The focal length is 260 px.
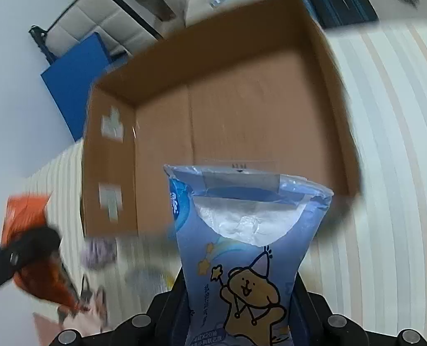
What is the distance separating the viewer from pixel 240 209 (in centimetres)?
9.2

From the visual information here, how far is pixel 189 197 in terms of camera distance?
96 mm

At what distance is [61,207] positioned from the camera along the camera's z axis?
53.6 centimetres

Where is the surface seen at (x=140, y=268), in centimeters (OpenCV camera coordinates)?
(-12.0, 14.9, 37.7)

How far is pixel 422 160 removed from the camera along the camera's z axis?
0.744ft

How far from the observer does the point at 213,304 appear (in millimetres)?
90

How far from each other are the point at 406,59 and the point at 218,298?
1.250 feet

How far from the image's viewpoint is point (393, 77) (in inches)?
10.30

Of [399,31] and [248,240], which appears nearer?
[248,240]

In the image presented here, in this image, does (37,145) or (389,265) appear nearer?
(389,265)

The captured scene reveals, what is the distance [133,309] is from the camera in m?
0.37

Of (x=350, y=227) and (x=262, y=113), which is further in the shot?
(x=262, y=113)

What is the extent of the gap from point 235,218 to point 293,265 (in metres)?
0.03

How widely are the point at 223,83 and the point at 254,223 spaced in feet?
1.02

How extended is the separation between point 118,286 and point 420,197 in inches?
18.70

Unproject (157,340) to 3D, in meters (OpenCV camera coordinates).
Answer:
(-0.019, 0.051, 0.066)

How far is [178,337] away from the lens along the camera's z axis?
0.07 metres
